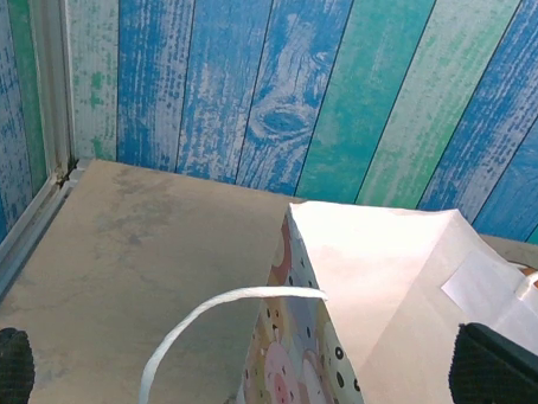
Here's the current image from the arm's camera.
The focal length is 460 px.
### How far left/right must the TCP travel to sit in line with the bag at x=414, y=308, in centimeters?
Right: 12.6 centimeters

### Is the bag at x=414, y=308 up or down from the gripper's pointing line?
Down

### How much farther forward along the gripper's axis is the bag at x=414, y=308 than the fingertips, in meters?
0.189 meters

